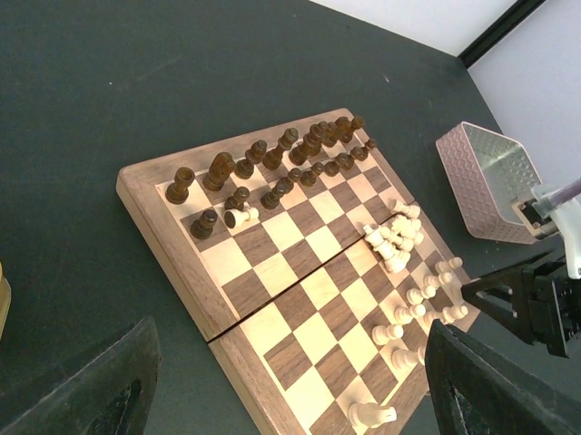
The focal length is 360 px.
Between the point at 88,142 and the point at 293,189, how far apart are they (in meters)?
0.178

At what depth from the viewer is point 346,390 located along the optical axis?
27.4 centimetres

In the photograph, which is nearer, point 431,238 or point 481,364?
point 481,364

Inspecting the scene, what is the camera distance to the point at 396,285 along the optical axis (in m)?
0.349

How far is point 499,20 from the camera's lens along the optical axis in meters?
0.762

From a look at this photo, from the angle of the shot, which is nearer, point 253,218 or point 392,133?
point 253,218

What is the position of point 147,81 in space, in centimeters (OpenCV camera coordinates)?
(-14.0, -13.5, 34.3)

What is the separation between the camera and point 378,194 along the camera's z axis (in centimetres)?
39.6

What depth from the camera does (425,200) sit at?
480 millimetres

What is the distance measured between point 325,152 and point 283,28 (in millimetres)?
234

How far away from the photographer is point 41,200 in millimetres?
251

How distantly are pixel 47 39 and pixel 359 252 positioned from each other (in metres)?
0.341

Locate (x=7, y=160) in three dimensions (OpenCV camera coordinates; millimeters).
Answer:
(-203, -42, 251)

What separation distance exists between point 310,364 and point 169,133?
0.236 m

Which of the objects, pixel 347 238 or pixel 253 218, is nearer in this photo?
pixel 253 218

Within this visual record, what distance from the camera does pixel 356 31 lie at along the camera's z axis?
60.7 cm

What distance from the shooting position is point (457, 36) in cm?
78.8

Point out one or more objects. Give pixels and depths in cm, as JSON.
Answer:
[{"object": "tabletop", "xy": [82, 82], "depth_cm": 30.8}]
